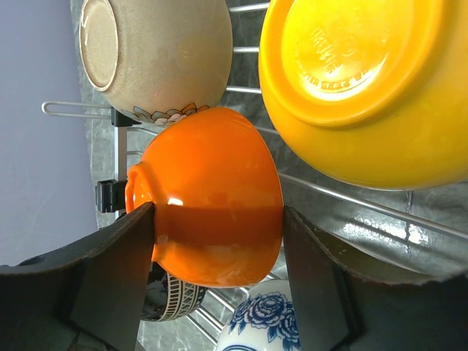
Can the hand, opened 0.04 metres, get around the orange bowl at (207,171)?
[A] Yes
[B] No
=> B
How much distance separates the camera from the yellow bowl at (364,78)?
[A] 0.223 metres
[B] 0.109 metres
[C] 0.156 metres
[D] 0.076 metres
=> D
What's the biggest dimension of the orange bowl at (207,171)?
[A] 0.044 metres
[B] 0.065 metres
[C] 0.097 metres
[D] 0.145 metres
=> C
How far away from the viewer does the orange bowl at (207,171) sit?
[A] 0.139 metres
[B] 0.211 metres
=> A
